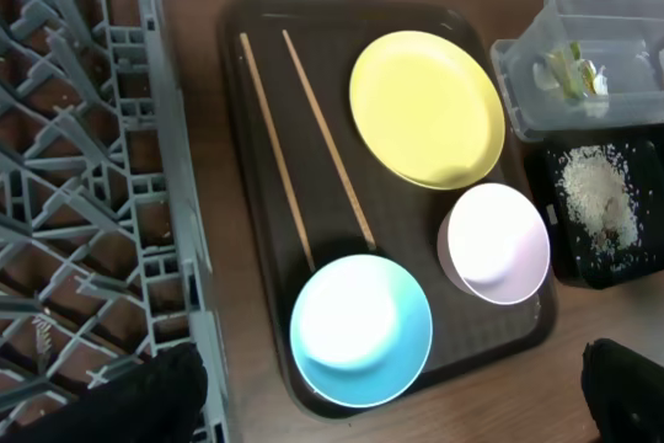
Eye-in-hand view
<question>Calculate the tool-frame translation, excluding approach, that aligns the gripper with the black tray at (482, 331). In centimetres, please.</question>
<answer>9.7 cm to the right, then 21.2 cm down.</answer>
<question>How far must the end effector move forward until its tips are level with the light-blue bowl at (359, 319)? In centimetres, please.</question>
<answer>21.9 cm.</answer>
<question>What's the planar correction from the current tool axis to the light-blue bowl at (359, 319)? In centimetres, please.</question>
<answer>2.7 cm to the left, then 16.9 cm down.</answer>
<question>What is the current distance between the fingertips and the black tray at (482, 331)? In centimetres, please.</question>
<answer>34.3 cm.</answer>
